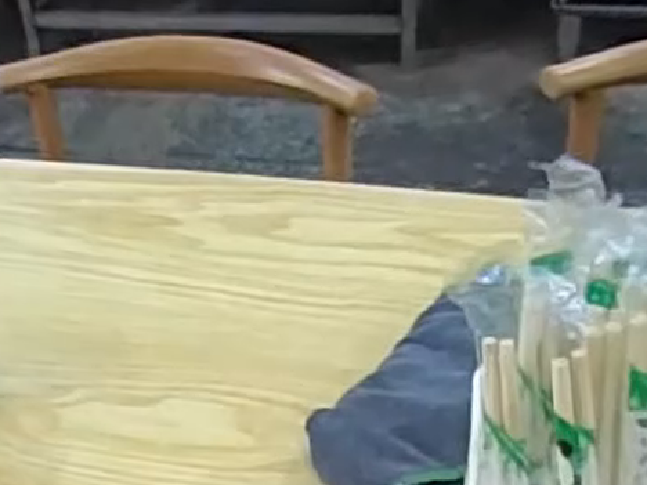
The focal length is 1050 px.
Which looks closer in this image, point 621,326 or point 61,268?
point 621,326

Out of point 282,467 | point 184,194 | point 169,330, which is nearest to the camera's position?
point 282,467

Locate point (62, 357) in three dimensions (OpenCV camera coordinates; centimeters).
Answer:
(-14.5, 6.4, 56.8)

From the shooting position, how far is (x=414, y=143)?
2.026 m

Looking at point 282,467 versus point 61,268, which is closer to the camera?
point 282,467

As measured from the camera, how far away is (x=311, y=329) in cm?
58.0

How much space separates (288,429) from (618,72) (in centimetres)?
52.9

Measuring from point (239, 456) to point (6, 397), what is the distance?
0.441 ft

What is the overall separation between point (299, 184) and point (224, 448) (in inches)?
8.93

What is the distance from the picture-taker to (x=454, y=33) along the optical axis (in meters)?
2.229

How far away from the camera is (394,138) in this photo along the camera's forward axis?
2.030 m

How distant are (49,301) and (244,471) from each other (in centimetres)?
17.8

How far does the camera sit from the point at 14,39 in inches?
98.08

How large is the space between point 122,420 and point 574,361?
318 millimetres

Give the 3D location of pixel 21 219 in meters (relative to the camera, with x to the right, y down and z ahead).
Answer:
(-0.201, -0.016, 0.681)

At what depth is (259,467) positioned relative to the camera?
507 millimetres

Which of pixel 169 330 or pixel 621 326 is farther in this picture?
pixel 169 330

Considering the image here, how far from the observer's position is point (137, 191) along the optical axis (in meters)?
0.698

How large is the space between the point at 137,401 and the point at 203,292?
9.3 centimetres

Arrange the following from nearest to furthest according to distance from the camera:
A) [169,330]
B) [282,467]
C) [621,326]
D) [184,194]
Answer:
[621,326], [282,467], [169,330], [184,194]

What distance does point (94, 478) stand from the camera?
0.500m

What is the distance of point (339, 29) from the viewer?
7.593 feet

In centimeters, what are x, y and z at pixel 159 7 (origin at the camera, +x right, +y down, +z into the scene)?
(-40.3, -57.3, 256.7)
